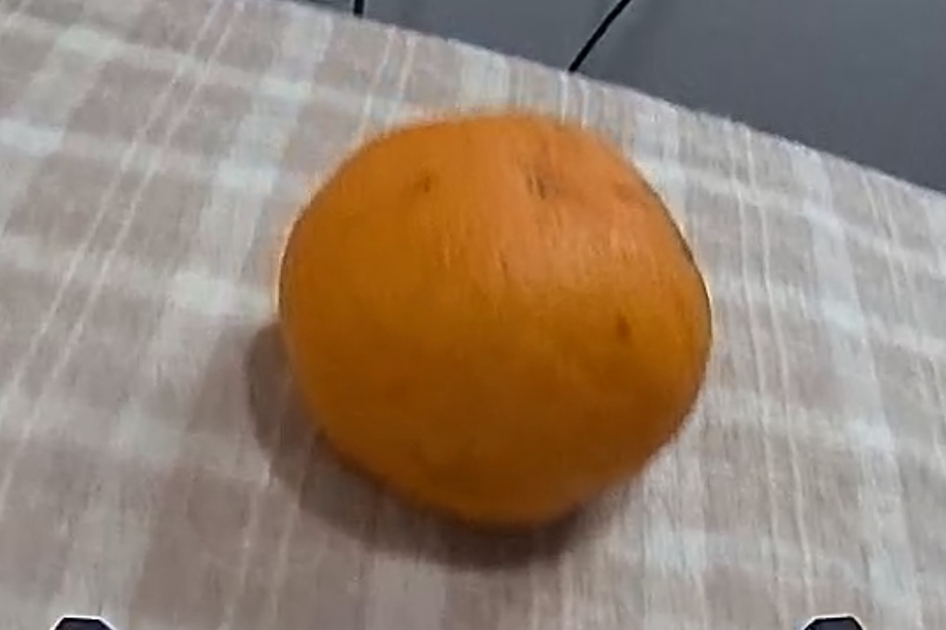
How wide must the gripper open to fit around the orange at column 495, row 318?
2.6 in
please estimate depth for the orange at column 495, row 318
6.0 in
